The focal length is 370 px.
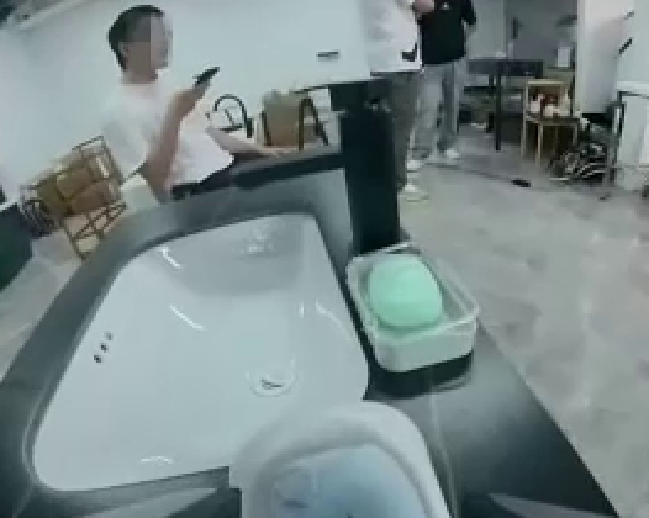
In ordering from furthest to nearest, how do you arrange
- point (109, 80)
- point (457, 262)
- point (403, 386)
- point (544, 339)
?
point (109, 80) > point (457, 262) > point (544, 339) > point (403, 386)

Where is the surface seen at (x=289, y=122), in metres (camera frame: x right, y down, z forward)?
(-0.392, -1.539, 4.108)

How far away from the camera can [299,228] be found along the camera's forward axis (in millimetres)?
578

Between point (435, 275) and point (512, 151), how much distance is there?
137.50 inches

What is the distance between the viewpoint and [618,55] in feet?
8.312

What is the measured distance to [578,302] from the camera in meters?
1.351

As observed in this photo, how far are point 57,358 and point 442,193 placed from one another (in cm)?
252.9

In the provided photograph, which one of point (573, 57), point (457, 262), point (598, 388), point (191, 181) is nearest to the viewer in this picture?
point (598, 388)

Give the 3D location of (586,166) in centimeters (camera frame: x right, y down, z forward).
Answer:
(191.6, -74.6, 238.0)

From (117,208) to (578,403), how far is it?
11.369 feet

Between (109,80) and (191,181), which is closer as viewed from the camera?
(191,181)

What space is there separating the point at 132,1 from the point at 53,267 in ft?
12.007

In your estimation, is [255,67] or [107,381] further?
[255,67]

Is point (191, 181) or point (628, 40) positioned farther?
point (628, 40)

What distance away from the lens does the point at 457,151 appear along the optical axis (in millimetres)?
3339

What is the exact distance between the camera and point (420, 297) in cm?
27.2

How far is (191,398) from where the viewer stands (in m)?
0.406

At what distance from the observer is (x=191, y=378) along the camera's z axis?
434 millimetres

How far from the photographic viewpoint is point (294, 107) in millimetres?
4000

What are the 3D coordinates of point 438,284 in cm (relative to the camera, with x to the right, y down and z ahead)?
(9.0, 1.9, 28.5)

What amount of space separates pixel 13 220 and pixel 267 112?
110.95 inches

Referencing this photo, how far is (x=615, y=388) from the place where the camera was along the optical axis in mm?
960

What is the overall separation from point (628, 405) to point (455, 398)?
1163 millimetres
